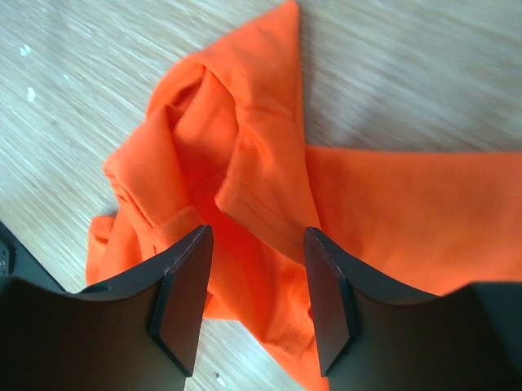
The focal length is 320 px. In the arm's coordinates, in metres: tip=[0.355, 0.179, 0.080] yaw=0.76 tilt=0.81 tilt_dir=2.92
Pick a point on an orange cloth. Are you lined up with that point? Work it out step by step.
Orange cloth: at (268, 179)
Spot straight below the gripper: (256, 233)
Gap right in the picture ≈ 0.001 m
Gap up in the picture ≈ 0.025 m
Picture right, in the arm's axes = (cos(yaw), sin(yaw)) = (cos(0.76), sin(0.76)) = (0.725, 0.689)
Picture up, in the arm's axes = (-sin(yaw), cos(yaw)) = (-0.689, 0.725)
Move = gap right · picture right + gap up · picture up = 0.001 · (0.725, 0.689) + 0.025 · (-0.689, 0.725) = (-0.017, 0.019) m
New position = tip + move = (0.355, 0.179) + (-0.017, 0.019) = (0.338, 0.198) m
Length of the move = √((-0.017)² + 0.019²) = 0.025 m
Lined up (within 0.02 m)? 0.025 ≥ 0.02, so no
